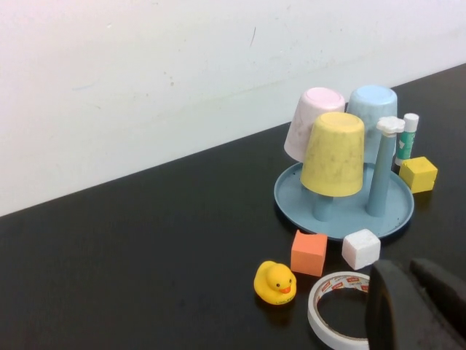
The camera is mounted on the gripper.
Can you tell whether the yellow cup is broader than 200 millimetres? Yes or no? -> No
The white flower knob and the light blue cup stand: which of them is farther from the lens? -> light blue cup stand
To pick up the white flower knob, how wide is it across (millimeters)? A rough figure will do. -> 31
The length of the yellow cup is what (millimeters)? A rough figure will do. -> 102
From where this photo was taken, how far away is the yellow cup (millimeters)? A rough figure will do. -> 525
